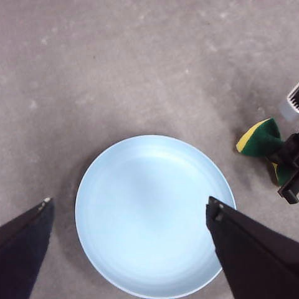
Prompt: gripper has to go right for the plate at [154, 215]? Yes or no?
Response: Yes

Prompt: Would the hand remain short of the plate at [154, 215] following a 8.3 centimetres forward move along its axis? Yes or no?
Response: Yes

